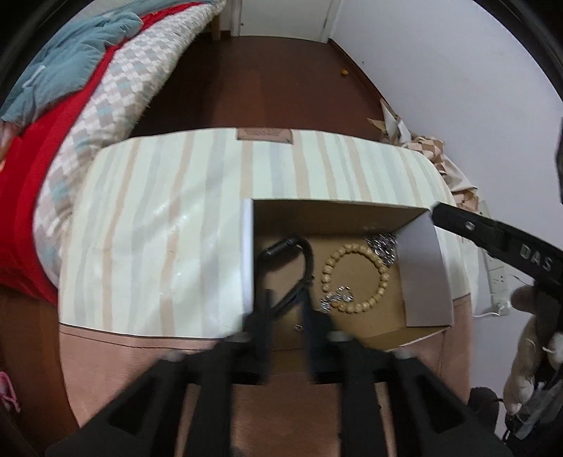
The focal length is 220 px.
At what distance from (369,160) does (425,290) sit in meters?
0.19

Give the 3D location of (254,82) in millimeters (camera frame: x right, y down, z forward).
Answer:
(-170, -904, 996)

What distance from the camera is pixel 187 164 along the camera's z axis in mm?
231

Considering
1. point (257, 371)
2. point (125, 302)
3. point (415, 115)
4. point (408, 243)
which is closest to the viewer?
point (257, 371)

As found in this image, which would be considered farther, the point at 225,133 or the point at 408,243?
the point at 225,133

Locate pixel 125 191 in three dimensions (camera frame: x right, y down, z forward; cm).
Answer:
(-19.2, -5.8, 20.7)

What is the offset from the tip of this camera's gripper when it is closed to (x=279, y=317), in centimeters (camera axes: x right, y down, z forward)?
(-0.3, 3.7, 5.9)

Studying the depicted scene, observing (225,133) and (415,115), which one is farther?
(415,115)

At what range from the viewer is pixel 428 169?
29.8cm

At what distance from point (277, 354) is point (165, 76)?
62.3 centimetres

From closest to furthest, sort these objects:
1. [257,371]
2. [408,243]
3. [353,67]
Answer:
[257,371] → [408,243] → [353,67]

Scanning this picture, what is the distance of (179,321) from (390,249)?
0.23m

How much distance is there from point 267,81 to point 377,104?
27.80 inches

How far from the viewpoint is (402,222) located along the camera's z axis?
20.2cm

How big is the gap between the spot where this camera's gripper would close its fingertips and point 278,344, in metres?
0.08

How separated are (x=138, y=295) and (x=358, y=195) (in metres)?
0.27

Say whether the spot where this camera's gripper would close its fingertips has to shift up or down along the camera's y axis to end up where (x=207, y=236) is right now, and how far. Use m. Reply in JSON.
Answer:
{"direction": "up", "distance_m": 0.038}

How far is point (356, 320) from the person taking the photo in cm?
20.1

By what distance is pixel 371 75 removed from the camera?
3.523 feet

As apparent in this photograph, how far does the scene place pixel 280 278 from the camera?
0.668 ft

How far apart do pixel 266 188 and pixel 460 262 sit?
309 mm

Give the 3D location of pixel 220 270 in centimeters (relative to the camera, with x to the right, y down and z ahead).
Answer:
(-6.0, 3.0, 19.7)

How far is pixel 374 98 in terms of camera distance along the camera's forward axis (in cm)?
111.0

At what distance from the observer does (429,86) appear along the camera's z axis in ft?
2.17

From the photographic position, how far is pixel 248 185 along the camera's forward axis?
23.3cm

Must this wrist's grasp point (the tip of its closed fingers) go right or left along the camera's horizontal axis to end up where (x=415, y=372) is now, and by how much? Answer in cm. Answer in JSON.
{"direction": "right", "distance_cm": 4.7}

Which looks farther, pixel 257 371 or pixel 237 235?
pixel 237 235
